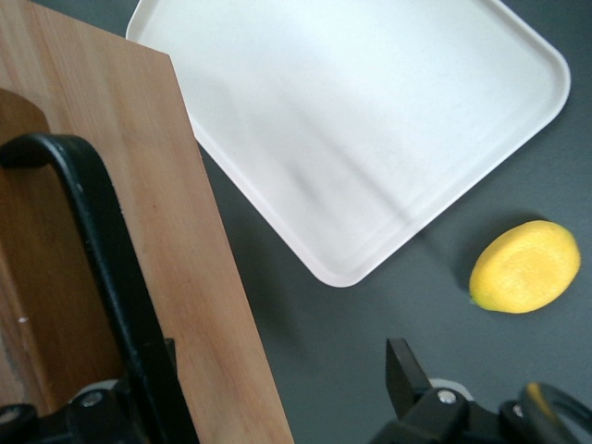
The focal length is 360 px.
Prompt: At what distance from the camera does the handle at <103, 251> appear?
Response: ~4.2 inches

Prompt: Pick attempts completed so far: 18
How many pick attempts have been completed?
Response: 18 pick attempts

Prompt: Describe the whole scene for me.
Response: A white tray with rounded corners lies on a dark grey surface, with a yellow lemon to its lower right. On the left is a wooden piece with a black handle, and black gripper parts show along the bottom edge.

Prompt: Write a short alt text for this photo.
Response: A lemon and a white tray on a grey surface, beside a wooden panel with a black handle.

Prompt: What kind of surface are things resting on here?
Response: They are on a plain, dark grey surface.

